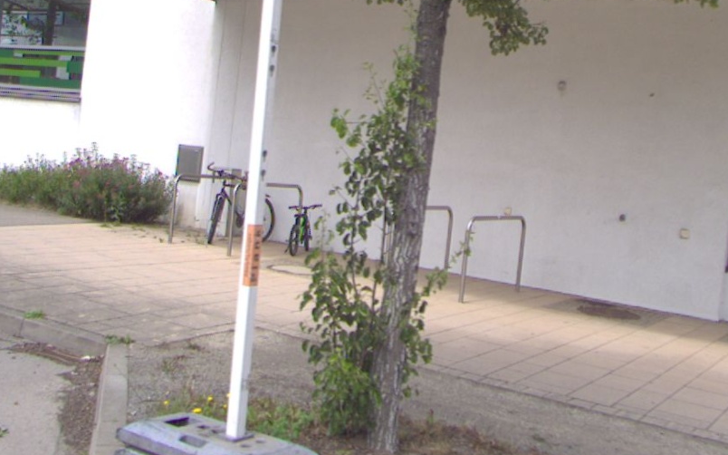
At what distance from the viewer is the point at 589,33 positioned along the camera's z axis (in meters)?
11.0

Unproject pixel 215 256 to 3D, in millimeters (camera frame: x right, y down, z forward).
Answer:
(-1863, 352, 11367)

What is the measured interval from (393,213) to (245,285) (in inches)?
208

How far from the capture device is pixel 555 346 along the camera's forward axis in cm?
789

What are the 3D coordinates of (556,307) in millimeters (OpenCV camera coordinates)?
(2177, 865, 10057)

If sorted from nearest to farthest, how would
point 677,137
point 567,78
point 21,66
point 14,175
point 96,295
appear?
point 96,295 < point 677,137 < point 567,78 < point 14,175 < point 21,66

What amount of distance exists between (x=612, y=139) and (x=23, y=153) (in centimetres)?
1133

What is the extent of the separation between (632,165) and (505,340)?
3.82 meters

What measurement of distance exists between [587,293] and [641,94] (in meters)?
2.42

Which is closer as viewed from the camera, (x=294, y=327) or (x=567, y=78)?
(x=294, y=327)

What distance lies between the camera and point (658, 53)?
10503mm

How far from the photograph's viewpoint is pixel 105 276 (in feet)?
29.8

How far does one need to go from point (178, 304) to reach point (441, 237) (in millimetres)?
4859

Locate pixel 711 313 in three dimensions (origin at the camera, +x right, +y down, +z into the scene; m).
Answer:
(3.99, 0.94, 10.18)

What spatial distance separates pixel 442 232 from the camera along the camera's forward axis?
12091 millimetres

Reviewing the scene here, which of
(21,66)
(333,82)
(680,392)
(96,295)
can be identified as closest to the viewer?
(680,392)

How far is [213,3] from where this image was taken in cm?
1446

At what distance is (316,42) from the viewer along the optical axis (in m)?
13.3

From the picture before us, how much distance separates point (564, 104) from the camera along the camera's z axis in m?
11.2

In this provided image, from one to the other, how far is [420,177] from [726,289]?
7059mm

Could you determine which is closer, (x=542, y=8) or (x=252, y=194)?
(x=542, y=8)

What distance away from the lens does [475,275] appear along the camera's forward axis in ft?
38.7
